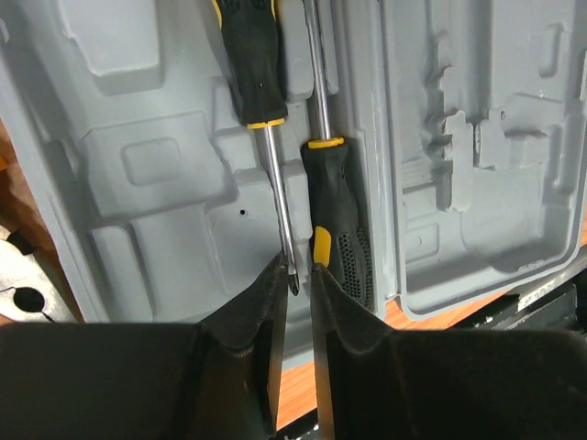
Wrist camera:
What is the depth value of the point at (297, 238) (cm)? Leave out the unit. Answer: 14.8
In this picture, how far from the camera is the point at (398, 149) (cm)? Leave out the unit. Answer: 14.9
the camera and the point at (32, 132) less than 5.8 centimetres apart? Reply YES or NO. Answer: NO
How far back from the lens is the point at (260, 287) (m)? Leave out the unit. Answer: 0.107
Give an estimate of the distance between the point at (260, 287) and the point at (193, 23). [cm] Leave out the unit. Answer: 9.4
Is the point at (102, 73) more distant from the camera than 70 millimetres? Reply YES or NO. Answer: YES
